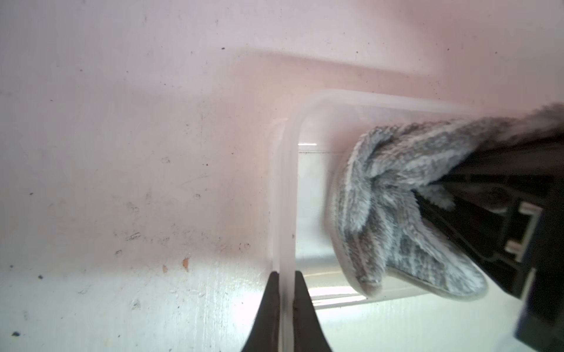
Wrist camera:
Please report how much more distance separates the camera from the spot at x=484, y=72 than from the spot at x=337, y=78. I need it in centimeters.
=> 3.4 centimeters
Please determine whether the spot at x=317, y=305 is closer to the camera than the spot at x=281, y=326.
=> no
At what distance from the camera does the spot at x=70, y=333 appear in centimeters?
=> 11.2 centimeters
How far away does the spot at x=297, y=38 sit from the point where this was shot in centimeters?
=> 14.6 centimeters
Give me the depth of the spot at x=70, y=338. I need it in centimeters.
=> 11.2 centimeters
